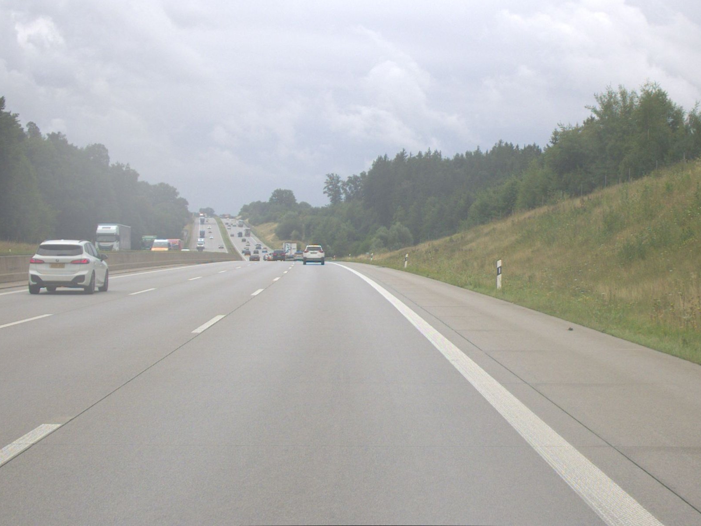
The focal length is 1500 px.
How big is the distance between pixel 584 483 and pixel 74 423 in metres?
4.77

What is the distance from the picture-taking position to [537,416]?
13128 mm

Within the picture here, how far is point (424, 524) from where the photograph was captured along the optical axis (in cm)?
806

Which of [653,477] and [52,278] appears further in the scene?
[52,278]

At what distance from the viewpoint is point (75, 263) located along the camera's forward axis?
40.0m

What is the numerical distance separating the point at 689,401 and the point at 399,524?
7.18 m

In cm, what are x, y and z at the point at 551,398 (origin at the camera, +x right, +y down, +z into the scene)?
(195, 130, 1449)

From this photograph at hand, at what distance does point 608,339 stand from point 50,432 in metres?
13.5

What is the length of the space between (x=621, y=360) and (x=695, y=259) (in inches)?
1061

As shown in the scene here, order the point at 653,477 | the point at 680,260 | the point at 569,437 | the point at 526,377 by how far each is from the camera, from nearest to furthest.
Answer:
the point at 653,477 < the point at 569,437 < the point at 526,377 < the point at 680,260

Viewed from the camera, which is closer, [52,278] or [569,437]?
[569,437]

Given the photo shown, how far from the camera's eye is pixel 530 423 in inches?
498

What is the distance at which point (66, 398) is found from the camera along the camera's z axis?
14.3 metres

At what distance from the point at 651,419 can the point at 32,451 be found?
5325mm

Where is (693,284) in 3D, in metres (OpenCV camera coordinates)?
(9.13, 0.56, 39.93)

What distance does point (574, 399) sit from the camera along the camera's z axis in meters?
14.6

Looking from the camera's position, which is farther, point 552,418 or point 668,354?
point 668,354

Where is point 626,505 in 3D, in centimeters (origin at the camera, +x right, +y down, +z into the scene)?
(160, 140, 870)

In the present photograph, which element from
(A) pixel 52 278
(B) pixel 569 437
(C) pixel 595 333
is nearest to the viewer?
(B) pixel 569 437

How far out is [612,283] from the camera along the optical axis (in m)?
48.3

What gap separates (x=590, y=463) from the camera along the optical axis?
34.1ft

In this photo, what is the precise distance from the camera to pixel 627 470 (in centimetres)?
1001

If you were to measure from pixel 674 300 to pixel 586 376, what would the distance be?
2167cm
